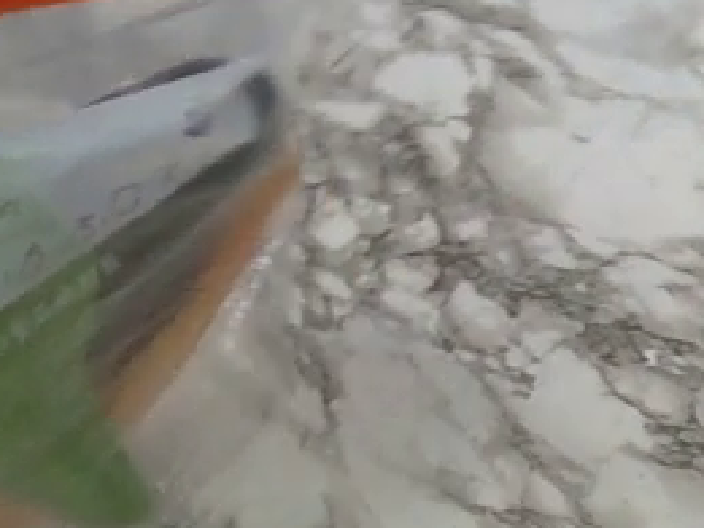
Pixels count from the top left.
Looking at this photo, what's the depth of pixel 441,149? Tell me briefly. 549 mm.
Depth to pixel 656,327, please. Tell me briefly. That's 462 mm.
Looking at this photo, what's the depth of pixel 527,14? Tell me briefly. That's 580 mm.
